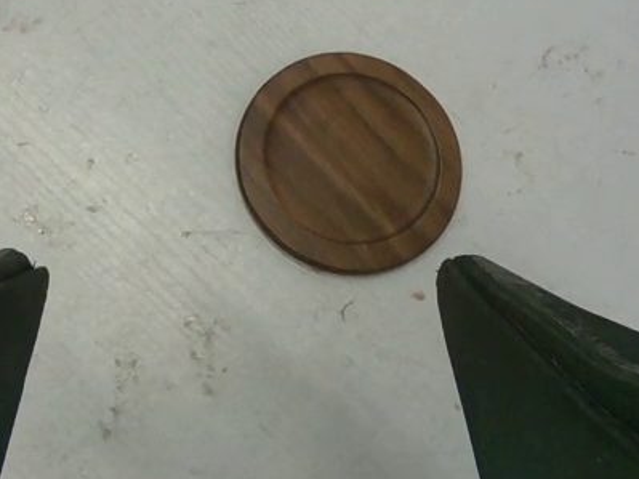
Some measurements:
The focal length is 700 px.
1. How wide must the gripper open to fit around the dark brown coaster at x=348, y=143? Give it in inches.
3.5in
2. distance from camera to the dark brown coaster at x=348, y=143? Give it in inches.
10.7in
